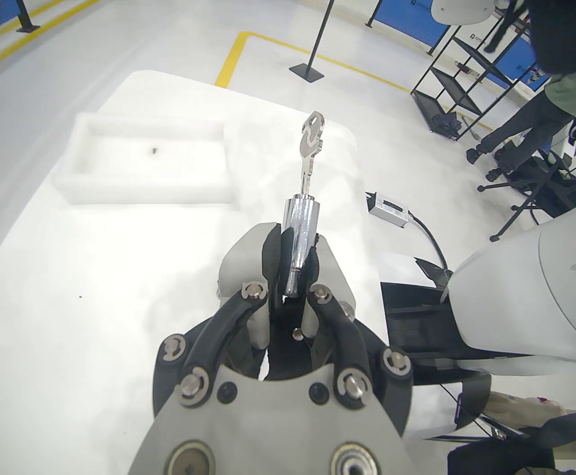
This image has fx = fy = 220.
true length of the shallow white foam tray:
25.9 centimetres.
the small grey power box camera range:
135.0 centimetres.
